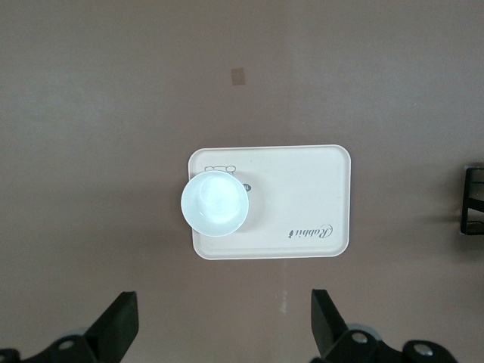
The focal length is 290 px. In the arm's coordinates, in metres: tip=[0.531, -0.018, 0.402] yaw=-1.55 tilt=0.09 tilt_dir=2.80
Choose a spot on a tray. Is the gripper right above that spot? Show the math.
Tray: at (303, 190)
Spot straight below the gripper: (245, 180)
Error right in the image ≈ 0.111 m
Error up in the image ≈ -0.021 m
Image right, in the arm's axes = (cos(yaw), sin(yaw)) = (cos(-1.55), sin(-1.55)) = (0.021, -1.000)
Image up, in the arm's axes = (-sin(yaw), cos(yaw)) = (1.000, 0.021)
Move = error right · image right + error up · image up = 0.111 · (0.021, -1.000) + (-0.021) · (1.000, 0.021) = (-0.019, -0.111) m
Target = tip + move = (0.531, -0.018) + (-0.019, -0.111) = (0.512, -0.129) m
Distance to move = √((-0.019)² + (-0.111)²) = 0.113 m
Lined up (within 0.02 m)? 0.113 ≥ 0.02, so no
